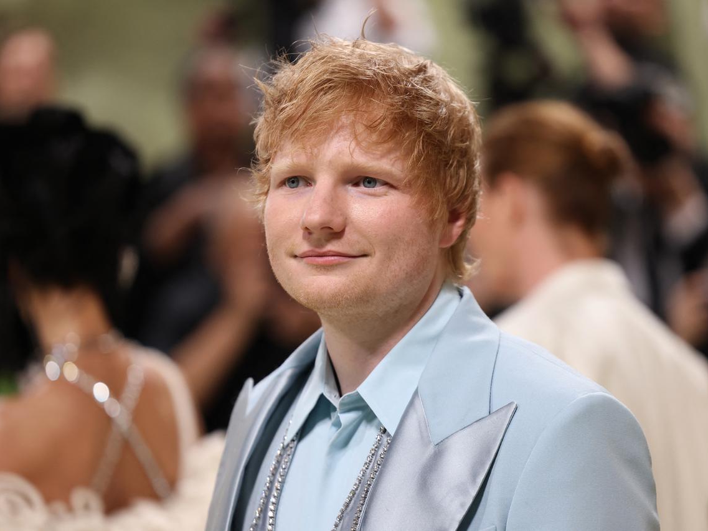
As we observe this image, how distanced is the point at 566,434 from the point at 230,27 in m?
7.75

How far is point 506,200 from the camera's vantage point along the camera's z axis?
4919mm

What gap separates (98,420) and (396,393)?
6.32ft

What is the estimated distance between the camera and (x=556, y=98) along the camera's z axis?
34.4ft

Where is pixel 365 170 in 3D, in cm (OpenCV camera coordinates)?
(1, -12, 239)

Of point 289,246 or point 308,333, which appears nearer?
point 289,246

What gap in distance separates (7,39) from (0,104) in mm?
379

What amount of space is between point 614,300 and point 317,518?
235 cm

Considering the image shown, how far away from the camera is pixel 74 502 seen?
417 cm

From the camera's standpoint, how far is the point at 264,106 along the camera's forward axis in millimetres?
2675

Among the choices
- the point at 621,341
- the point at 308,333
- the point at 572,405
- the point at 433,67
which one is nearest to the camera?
the point at 572,405

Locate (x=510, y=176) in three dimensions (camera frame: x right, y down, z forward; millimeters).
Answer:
(400, -227, 4888)

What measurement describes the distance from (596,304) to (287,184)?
2209mm

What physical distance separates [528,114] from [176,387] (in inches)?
44.7

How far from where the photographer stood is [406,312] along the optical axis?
2.53 metres

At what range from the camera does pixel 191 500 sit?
4534 millimetres

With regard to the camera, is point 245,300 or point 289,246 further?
point 245,300

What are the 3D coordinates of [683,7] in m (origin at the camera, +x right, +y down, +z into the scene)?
(1.88, -1.48, 10.97)

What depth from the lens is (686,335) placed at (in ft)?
32.8

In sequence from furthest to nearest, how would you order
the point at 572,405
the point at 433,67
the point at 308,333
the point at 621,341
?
the point at 308,333
the point at 621,341
the point at 433,67
the point at 572,405

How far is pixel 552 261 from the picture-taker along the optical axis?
489cm

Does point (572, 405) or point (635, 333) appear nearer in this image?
point (572, 405)

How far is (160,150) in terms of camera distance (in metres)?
9.65
